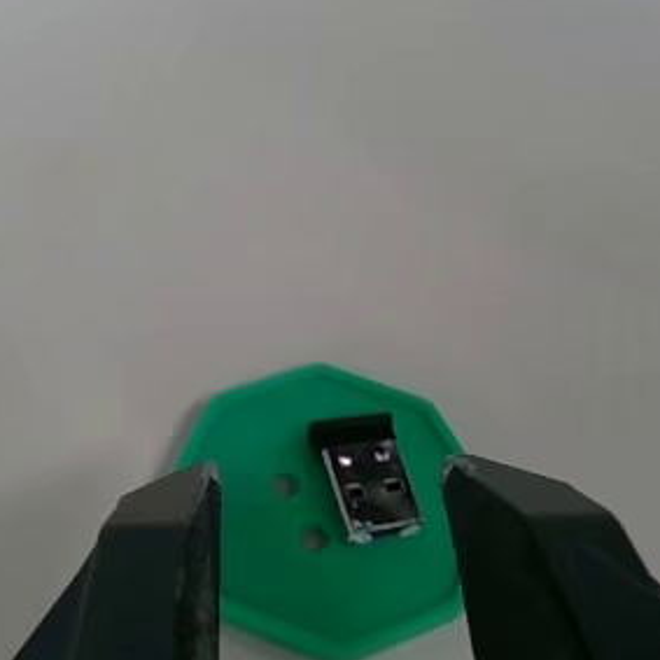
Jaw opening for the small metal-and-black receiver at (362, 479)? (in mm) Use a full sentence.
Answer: Edge to edge, the small metal-and-black receiver at (362, 479) spans 12 mm.
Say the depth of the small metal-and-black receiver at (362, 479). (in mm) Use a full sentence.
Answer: From where the picture was taken, the small metal-and-black receiver at (362, 479) is about 140 mm away.
